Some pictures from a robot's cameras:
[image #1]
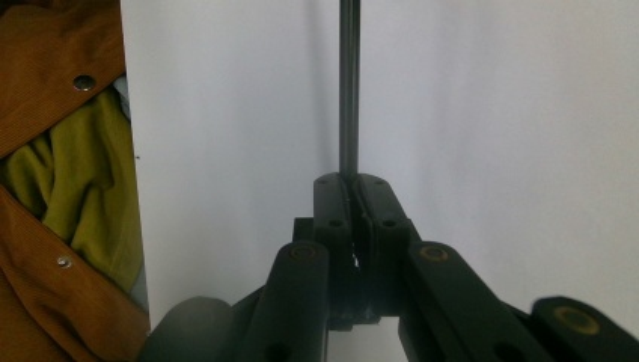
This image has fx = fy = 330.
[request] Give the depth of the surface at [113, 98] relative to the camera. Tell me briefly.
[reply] Roughly 0.261 metres from the viewpoint.
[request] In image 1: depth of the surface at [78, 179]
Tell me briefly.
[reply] 0.239 metres or so.
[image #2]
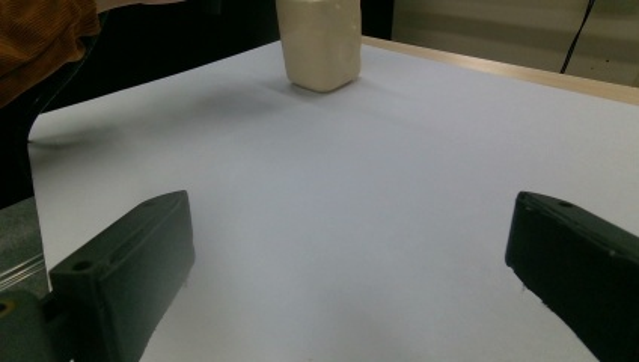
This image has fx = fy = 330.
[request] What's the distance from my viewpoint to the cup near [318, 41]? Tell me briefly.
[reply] Depth: 0.375 metres.
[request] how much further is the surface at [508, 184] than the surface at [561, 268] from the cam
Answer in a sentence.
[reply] I'd say 0.180 metres.
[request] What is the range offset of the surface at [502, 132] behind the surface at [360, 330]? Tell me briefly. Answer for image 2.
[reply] Estimated 0.136 metres.
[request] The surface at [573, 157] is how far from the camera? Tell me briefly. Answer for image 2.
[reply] Approximately 0.272 metres.
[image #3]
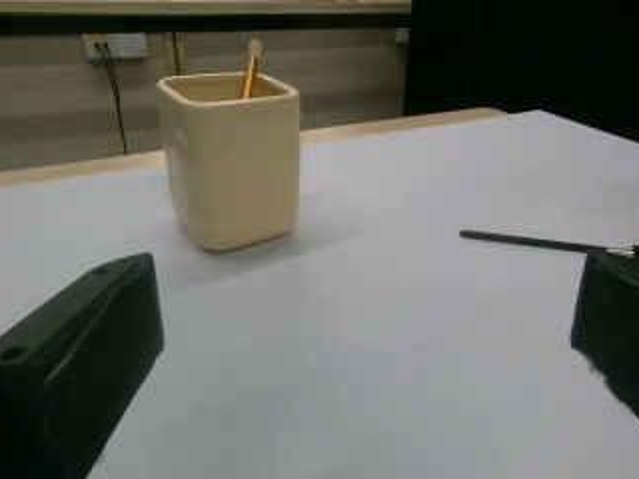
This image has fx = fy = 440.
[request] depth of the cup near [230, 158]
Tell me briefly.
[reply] 0.279 metres from the camera.
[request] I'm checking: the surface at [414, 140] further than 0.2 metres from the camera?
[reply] Yes
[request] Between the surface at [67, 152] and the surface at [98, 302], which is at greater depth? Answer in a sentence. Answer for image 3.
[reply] The surface at [67, 152] is more distant.
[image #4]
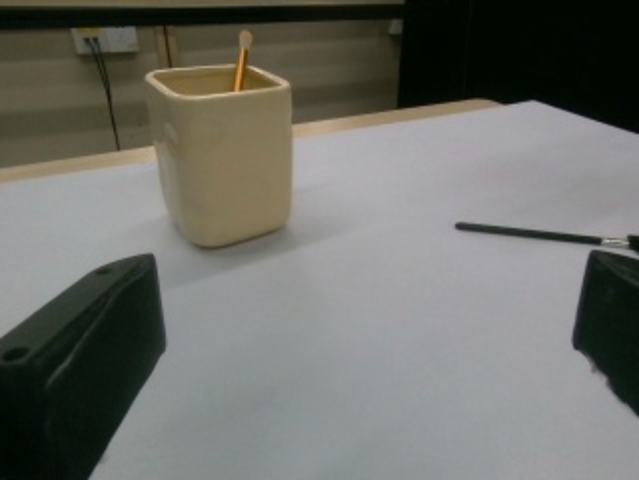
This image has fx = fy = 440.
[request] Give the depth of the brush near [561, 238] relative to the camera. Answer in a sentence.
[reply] I'd say 0.341 metres.
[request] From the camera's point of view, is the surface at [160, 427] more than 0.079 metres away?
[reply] Yes
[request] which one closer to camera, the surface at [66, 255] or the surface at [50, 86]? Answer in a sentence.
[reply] The surface at [66, 255] is closest.
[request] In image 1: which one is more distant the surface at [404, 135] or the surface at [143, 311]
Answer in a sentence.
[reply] It's the surface at [143, 311].
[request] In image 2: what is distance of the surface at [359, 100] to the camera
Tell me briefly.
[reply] 0.396 metres or so.
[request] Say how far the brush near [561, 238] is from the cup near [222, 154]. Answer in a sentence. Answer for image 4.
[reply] My estimate is 0.268 metres.
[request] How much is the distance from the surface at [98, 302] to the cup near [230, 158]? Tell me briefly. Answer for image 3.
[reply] Just about 0.222 metres.
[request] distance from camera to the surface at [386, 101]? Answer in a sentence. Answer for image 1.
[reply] The surface at [386, 101] sits about 0.167 metres away.
